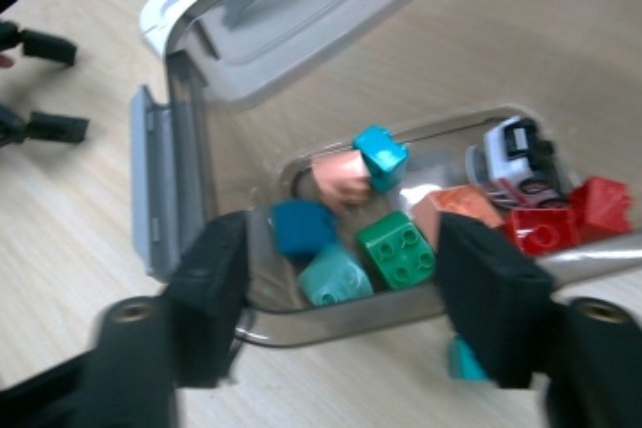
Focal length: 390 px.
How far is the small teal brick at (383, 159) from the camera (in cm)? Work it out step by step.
Real size ≈ 4.0 cm
Edges: (362, 131), (399, 180)
Apparent size = √((399 - 362)² + (180 - 131)²) = 61 px
Distance from the camera = focal length × real size / apparent size = 390 × 4.0 / 61 = 25.6 cm
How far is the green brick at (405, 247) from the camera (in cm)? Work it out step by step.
Real size ≈ 3.3 cm
Edges: (375, 268), (422, 236)
Apparent size = √((422 - 375)² + (268 - 236)²) = 57 px
Distance from the camera = focal length × real size / apparent size = 390 × 3.3 / 57 = 22.6 cm
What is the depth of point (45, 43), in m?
0.336
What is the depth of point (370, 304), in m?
0.114
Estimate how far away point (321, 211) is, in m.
0.250
